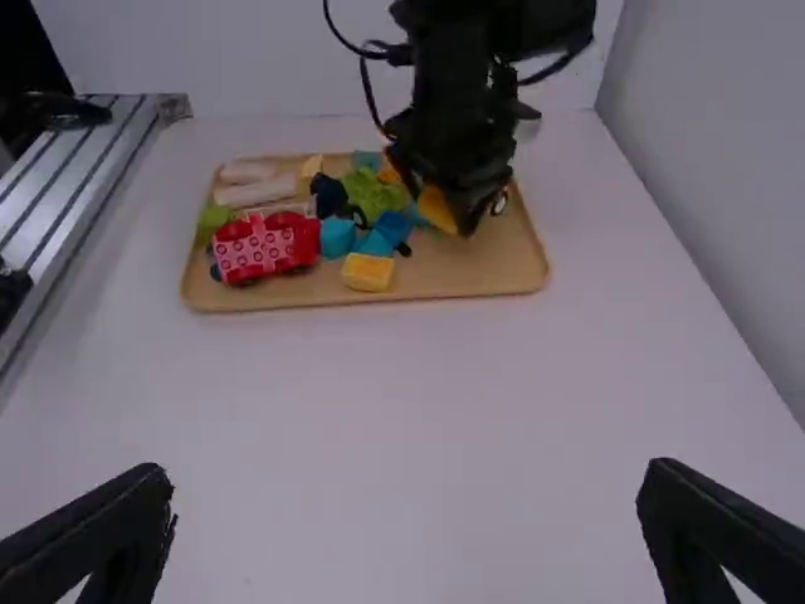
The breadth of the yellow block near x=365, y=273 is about 1.9 inches.
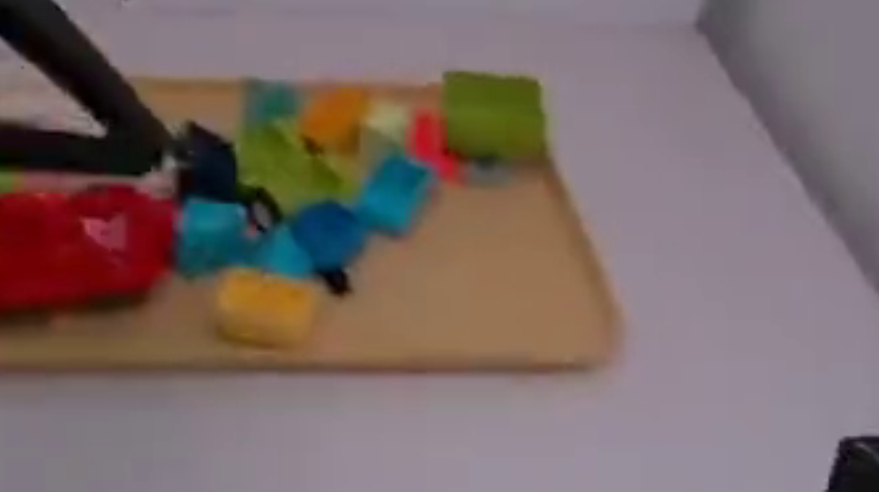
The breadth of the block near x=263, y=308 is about 1.9 inches.
